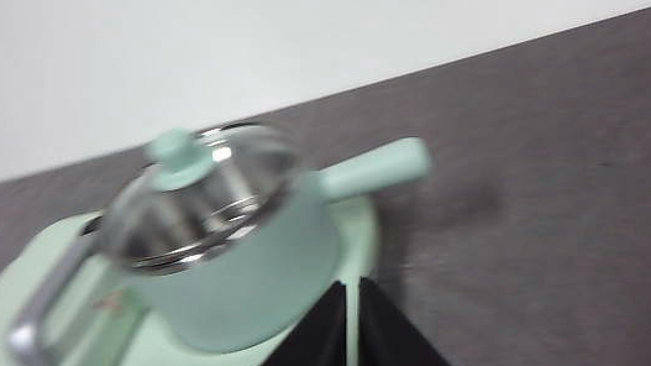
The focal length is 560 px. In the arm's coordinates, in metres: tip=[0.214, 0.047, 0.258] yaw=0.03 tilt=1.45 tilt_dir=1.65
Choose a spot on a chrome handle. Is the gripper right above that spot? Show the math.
Chrome handle: pixel (38, 359)
Where the gripper would land: below the picture
Gap right in the picture ≈ -0.268 m
Gap up in the picture ≈ 0.168 m
Picture right, in the arm's axes = (cos(yaw), sin(yaw)) = (cos(0.03), sin(0.03)) = (1.000, 0.030)
Picture up, in the arm's axes = (-sin(yaw), cos(yaw)) = (-0.030, 1.000)
Move = gap right × picture right + gap up × picture up = -0.268 × (1.000, 0.030) + 0.168 × (-0.030, 1.000) = (-0.273, 0.160) m
Target = tip + move = (0.214, 0.047) + (-0.273, 0.160) = (-0.059, 0.207) m
Distance to move = √((-0.273)² + 0.160²) = 0.316 m
Lined up (within 0.02 m)? 0.316 ≥ 0.02, so no
